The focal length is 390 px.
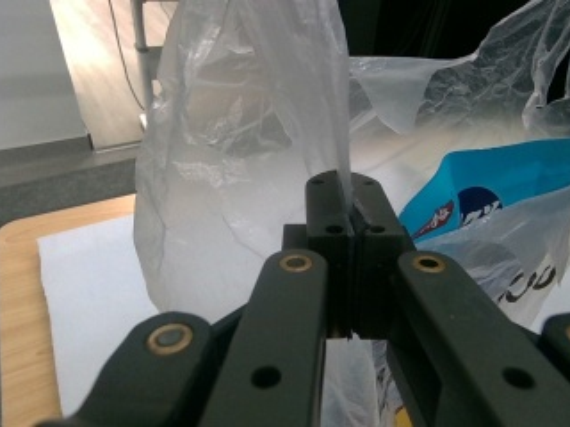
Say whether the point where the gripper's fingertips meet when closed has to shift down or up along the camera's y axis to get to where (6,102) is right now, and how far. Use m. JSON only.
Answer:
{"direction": "up", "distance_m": 0.397}

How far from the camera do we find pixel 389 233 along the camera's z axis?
83 mm

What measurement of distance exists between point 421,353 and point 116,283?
39.7 cm

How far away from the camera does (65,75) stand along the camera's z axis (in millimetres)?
1511

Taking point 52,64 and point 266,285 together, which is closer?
point 266,285

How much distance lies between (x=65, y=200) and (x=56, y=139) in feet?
1.086

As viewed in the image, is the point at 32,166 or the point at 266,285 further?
the point at 32,166

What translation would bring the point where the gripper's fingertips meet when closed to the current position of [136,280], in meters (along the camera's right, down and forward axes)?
(-0.167, 0.074, 0.308)

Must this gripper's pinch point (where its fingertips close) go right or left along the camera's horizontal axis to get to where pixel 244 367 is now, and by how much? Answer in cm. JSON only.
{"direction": "left", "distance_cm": 1.8}

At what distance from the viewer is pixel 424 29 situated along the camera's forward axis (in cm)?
145.3

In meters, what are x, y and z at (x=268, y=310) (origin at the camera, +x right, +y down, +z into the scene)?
(-0.003, 0.016, 0.064)

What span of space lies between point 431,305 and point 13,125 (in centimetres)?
182.9

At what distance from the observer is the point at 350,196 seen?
4.03 inches

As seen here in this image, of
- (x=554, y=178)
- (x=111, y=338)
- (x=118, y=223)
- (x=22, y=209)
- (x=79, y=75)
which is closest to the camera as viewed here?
(x=554, y=178)

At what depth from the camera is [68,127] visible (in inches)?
64.36

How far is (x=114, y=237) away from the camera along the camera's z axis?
0.460 m

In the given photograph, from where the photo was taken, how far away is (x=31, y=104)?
1512 millimetres

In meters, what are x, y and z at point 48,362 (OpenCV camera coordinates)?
(-0.211, 0.134, 0.361)

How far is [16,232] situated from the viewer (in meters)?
0.481

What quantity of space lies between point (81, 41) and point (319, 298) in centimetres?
261.4

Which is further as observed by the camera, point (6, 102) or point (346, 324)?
point (6, 102)

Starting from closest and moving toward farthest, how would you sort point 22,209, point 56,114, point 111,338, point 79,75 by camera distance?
1. point 111,338
2. point 22,209
3. point 56,114
4. point 79,75

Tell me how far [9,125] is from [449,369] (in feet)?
6.022

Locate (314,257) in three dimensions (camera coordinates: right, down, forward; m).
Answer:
(0.006, 0.009, 0.079)

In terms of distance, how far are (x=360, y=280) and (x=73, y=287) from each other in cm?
39.7

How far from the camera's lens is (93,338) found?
14.25 inches

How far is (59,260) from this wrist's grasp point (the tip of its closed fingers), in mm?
413
